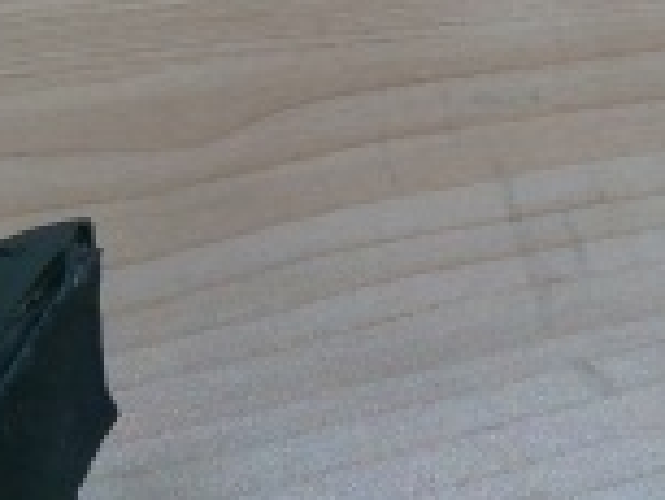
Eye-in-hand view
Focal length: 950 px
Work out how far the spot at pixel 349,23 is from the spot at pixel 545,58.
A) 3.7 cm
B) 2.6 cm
A
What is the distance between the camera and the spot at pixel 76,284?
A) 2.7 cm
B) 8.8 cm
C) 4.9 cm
B
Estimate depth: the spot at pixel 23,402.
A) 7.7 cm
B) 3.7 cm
A
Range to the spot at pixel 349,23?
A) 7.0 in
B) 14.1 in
A
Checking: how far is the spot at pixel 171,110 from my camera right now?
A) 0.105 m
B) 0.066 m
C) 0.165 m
C
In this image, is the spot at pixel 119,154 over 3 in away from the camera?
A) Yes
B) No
A
